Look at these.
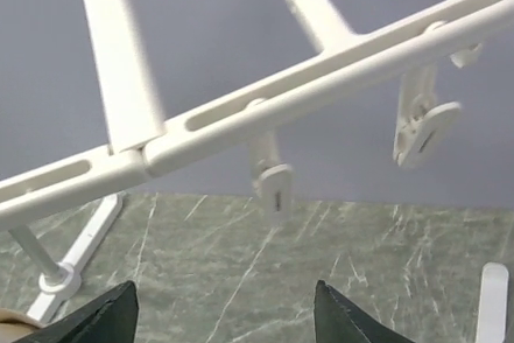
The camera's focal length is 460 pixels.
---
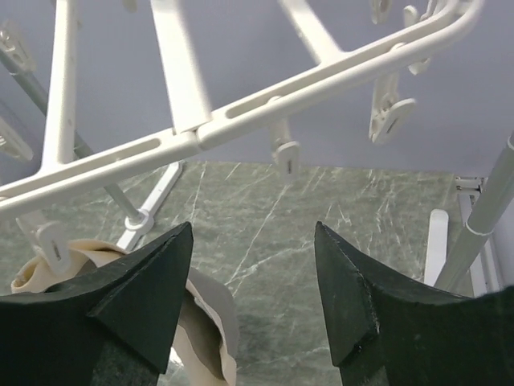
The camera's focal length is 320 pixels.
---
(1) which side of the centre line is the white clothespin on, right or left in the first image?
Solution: right
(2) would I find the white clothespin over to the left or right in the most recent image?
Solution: right
